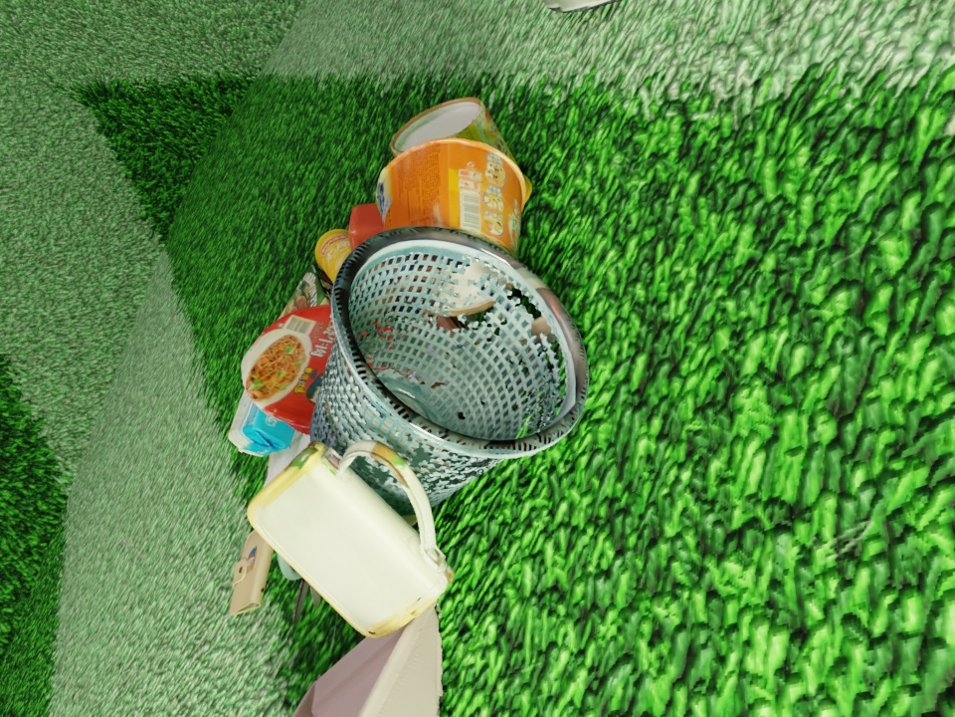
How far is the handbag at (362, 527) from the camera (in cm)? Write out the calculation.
Opposite edges: (296, 457), (433, 605)
True size ≈ 16.5 cm
Apparent size = √((433 − 296)² + (605 − 457)²) = 202 px
Focal length ≈ 910 px
Distance from the camera = focal length × true size ÷ apparent size = 910 × 16.5 ÷ 202 = 74.3 cm
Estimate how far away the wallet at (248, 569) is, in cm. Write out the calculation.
Opposite edges: (256, 531), (235, 615)
True size ≈ 11.3 cm
Apparent size = √((256 − 235)² + (615 − 531)²) = 87 px
Distance from the camera = focal length × true size ÷ apparent size = 910 × 11.3 ÷ 87 = 118.2 cm
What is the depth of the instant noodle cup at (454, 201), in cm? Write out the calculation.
Opposite edges: (379, 175), (525, 205)
True size ≈ 14.4 cm
Apparent size = √((525 − 379)² + (205 − 175)²) = 149 px
Distance from the camera = focal length × true size ÷ apparent size = 910 × 14.4 ÷ 149 = 87.9 cm
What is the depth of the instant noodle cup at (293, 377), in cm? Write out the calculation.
Opposite edges: (329, 305), (293, 429)
True size ≈ 15.0 cm
Apparent size = √((329 − 293)² + (429 − 305)²) = 129 px
Distance from the camera = focal length × true size ÷ apparent size = 910 × 15.0 ÷ 129 = 105.8 cm
